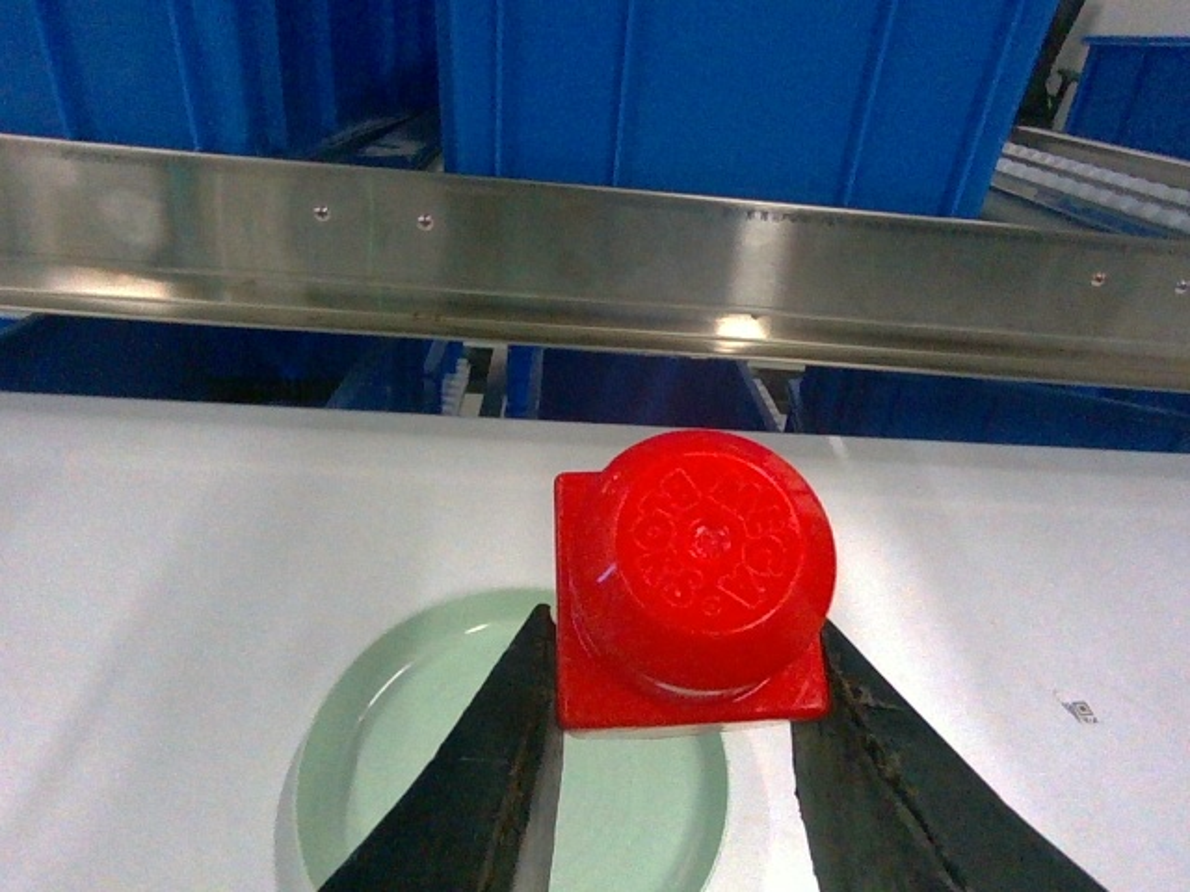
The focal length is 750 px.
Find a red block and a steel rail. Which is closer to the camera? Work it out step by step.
Red block: at (698, 558), depth ≈ 7.4 cm
Steel rail: at (558, 261), depth ≈ 42.4 cm
Comparison: 7.4 < 42.4
Answer: red block
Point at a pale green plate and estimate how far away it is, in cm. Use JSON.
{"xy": [409, 742], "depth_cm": 33.0}
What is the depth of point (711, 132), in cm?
39.9
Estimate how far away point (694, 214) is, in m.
0.412
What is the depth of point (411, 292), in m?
0.431
